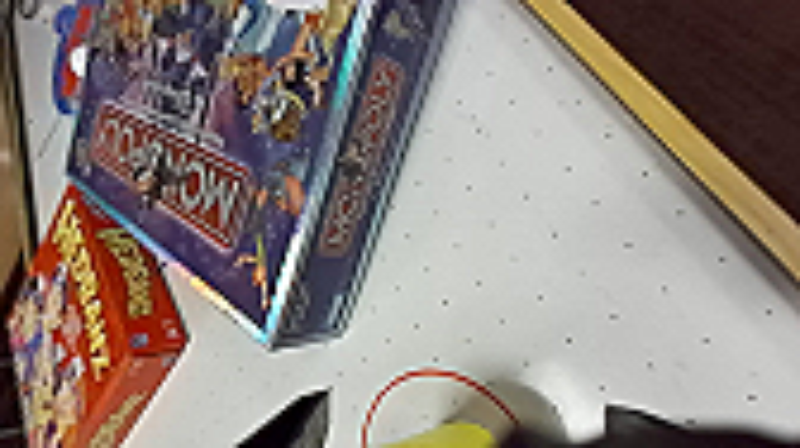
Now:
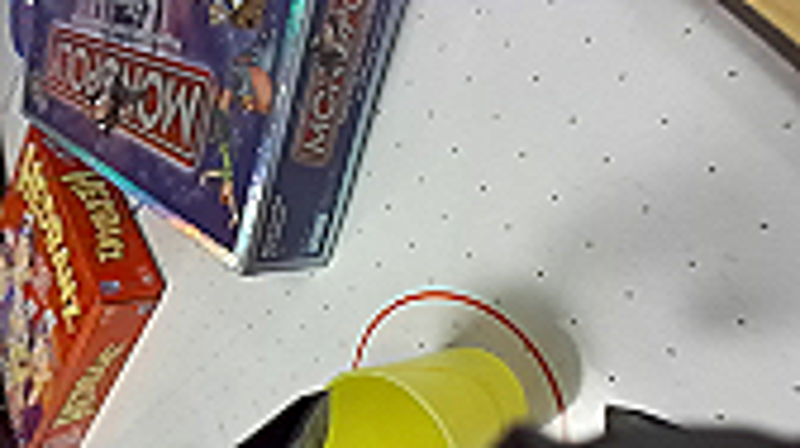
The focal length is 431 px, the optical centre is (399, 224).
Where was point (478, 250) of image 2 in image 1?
[477, 337]
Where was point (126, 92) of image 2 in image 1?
[169, 173]
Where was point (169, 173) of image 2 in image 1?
[206, 251]
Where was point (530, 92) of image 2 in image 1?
[521, 209]
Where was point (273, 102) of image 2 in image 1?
[304, 208]
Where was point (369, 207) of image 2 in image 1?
[381, 287]
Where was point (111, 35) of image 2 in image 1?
[158, 121]
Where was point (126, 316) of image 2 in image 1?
[151, 368]
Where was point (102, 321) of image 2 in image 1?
[130, 373]
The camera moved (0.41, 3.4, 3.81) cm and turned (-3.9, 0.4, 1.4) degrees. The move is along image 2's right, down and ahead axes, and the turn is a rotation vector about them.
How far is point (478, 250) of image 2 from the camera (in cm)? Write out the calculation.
Match in image 1: (477, 337)
Lens distortion: small
Without the rotation = (477, 337) rotated by (3.9, -0.4, -1.4) degrees = (475, 304)
Shift in y = 304 - 250 = 54 px
Pixels from centre = 304 - 224 = 80 px
Depth = (focal length × move down - pixels from centre × move ahead) / shift = (431 × 3.4 - 80 × 3.81) / 54 = (1465.4 - 304.8) / 54 = 1160.6 / 54 = 21.5 cm
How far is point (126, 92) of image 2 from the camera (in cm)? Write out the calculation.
Match in image 1: (169, 173)
Lens distortion: small
Without the rotation = (169, 173) rotated by (3.9, -0.4, -1.4) degrees = (161, 148)
Shift in y = 148 - 92 = 56 px
Pixels from centre = 148 - 224 = -76 px
Depth = (focal length × move down - pixels from centre × move ahead) / shift = (431 × 3.4 - (-76) × 3.81) / 56 = (1465.4 - (-289.56)) / 56 = 1754.96 / 56 = 31.3 cm
